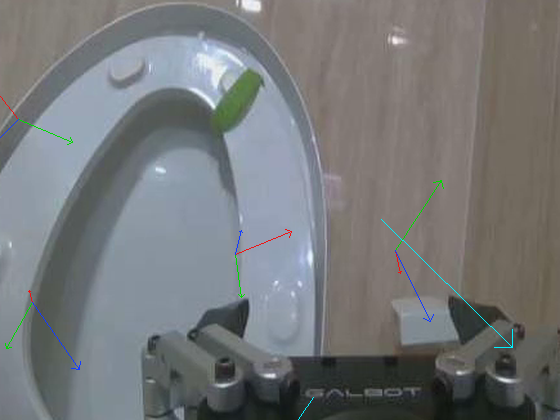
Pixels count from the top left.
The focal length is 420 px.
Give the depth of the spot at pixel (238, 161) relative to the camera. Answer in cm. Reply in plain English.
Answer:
The spot at pixel (238, 161) appears at a camera distance of 47.2 centimeters.
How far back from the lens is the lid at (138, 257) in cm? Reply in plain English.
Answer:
The distance from the camera to the lid at (138, 257) is 51.7 centimeters.
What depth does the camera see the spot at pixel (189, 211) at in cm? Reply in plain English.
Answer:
Relative to the camera, the spot at pixel (189, 211) sits at a depth of 52.2 centimeters.
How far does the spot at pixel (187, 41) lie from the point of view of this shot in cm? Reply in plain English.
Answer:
Measured from the camera, the spot at pixel (187, 41) is 51.9 centimeters away.
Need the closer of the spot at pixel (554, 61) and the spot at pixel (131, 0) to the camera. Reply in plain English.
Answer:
Between the spot at pixel (554, 61) and the spot at pixel (131, 0), the lens is nearest to the spot at pixel (554, 61).
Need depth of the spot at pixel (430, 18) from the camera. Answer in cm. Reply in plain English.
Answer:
In camera coordinates, the spot at pixel (430, 18) has a depth of 76.9 centimeters.
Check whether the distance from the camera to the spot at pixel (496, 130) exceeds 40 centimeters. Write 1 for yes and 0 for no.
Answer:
1
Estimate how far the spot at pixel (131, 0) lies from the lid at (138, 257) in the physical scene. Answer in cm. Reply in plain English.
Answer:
In the real scene, the lid at (138, 257) and the spot at pixel (131, 0) are separated by 44.8 centimeters, point to point.
